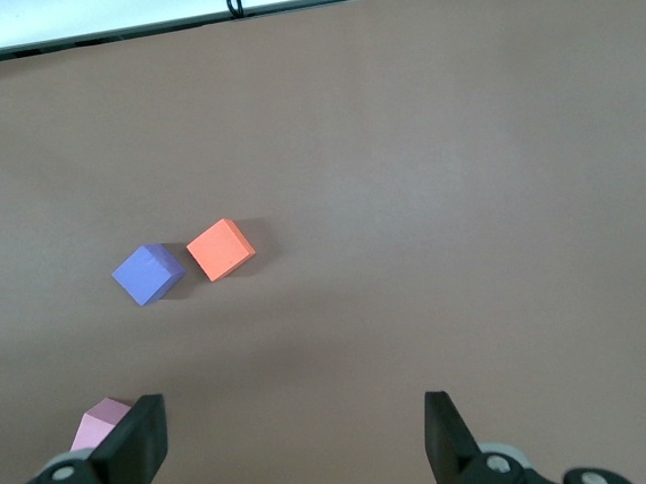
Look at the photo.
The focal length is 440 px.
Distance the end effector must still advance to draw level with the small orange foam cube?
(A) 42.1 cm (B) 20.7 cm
A
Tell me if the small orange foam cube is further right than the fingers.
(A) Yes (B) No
B
